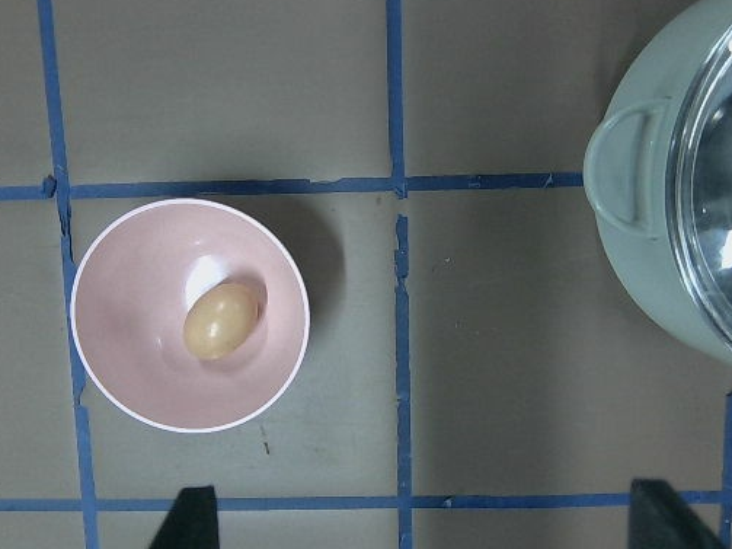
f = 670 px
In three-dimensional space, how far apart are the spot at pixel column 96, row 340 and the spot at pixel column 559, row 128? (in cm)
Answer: 34.1 centimeters
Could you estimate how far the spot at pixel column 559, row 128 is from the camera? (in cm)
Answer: 46.3 centimeters
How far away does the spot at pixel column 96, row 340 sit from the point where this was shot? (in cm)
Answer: 43.7 centimeters
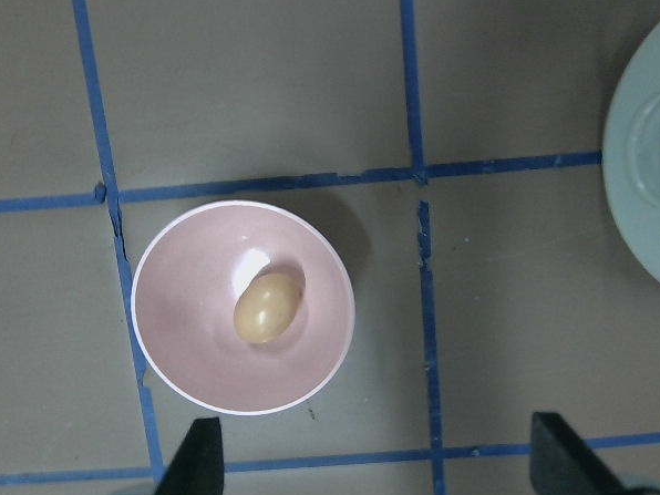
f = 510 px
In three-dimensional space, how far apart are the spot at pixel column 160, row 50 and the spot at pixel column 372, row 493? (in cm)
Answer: 40.2 centimeters
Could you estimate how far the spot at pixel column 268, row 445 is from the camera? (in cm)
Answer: 44.3 centimeters
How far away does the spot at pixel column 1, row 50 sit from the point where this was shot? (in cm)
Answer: 38.2 centimeters
